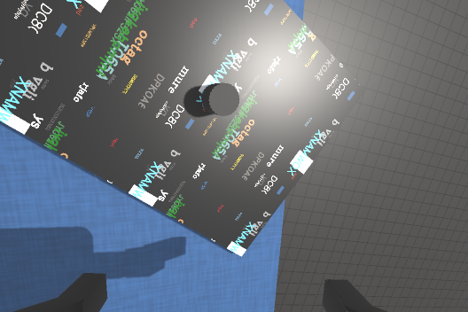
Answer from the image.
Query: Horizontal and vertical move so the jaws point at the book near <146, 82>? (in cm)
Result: You point straight at the book near <146, 82> after moving 4.0 centimeters to the left and 9.3 centimeters up.
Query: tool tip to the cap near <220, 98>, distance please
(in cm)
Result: The cap near <220, 98> sits 9.9 centimeters from the gripper's fingertips.
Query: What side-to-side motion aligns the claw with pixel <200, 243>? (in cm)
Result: With respect to the gripper tips, the lateral displacement of pixel <200, 243> is 1.2 centimeters to the left.
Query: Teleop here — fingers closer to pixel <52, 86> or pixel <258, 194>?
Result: Between pixel <258, 194> and pixel <52, 86>, the end-of-arm tool is nearest to pixel <258, 194>.
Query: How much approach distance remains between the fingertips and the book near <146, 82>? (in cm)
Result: Measured along the approach axis, the fingertips are short of the book near <146, 82> by 6.1 centimeters.
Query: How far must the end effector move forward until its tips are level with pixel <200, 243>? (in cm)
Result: Only counting the approach direction, pixel <200, 243> is forward of the fingertip plane by 8.7 centimeters.
